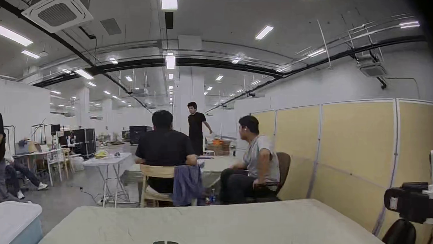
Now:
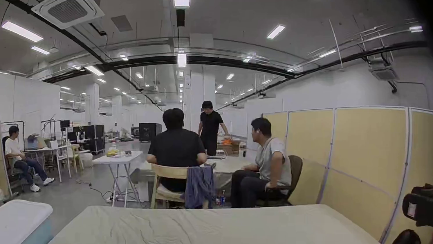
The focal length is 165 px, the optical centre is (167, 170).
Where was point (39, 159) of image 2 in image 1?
[29, 164]
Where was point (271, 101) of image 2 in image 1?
[259, 100]
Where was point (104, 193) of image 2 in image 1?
[95, 196]
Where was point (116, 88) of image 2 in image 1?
[106, 91]
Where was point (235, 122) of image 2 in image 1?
[224, 123]
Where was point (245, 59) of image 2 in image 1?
[234, 60]
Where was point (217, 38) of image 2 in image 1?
[205, 40]
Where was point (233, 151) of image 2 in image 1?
[223, 152]
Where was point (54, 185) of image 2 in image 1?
[46, 189]
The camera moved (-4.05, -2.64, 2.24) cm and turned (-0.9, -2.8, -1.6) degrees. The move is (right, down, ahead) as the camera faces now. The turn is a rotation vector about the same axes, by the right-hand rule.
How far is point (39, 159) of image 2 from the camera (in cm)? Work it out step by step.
Match in image 1: (29, 164)
Lens distortion: too large to triangulate
Depth by eye ≈ 355.9 cm
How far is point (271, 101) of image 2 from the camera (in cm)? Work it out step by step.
Match in image 1: (259, 100)
Lens distortion: too large to triangulate
Depth by eye ≈ 289.0 cm
